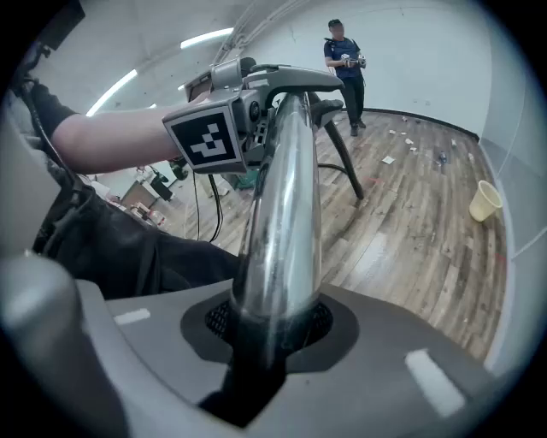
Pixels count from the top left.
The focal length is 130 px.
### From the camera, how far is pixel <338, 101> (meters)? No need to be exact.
0.12 m

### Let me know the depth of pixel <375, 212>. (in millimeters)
850 mm

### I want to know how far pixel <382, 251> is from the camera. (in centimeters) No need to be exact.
68 cm

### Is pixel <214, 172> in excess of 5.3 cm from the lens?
Yes

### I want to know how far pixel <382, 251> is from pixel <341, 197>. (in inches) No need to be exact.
22 in

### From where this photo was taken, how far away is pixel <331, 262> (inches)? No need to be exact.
31 in

